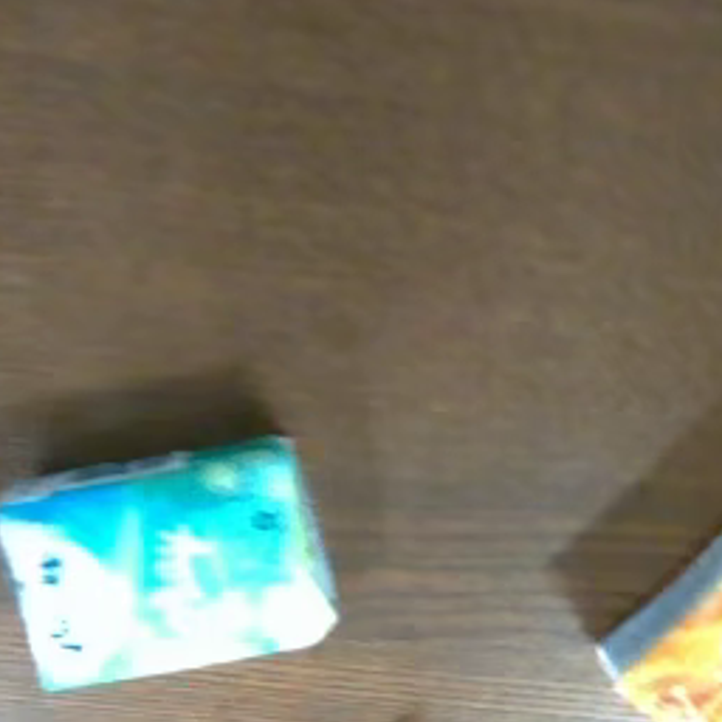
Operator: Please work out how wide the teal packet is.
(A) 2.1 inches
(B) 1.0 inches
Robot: A
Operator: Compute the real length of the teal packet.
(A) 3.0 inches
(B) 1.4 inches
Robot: A
